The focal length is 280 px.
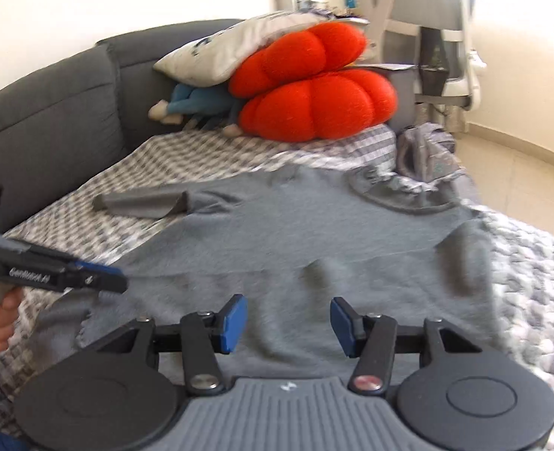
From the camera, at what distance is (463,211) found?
0.840 ft

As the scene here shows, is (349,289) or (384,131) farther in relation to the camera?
(384,131)

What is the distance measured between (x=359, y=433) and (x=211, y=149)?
0.61 meters

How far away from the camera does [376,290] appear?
0.20m

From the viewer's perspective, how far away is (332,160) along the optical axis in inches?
16.47

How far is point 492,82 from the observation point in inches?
51.32

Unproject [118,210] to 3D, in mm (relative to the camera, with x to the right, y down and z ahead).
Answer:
(-268, -27, 415)

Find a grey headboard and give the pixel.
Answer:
[59, 109]

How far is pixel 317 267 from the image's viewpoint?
22.8 centimetres

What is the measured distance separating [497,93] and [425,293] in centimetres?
206.4

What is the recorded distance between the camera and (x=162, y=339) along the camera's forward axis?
0.269 ft

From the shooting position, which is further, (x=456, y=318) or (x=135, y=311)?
(x=135, y=311)

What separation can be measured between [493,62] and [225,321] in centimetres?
220.5

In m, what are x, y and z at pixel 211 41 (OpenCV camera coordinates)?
(-0.170, -0.470, 0.584)

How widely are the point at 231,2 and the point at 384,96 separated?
39.38 inches

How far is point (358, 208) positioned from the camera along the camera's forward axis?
0.30m

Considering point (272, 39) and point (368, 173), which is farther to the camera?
point (272, 39)

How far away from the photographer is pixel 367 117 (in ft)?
1.57
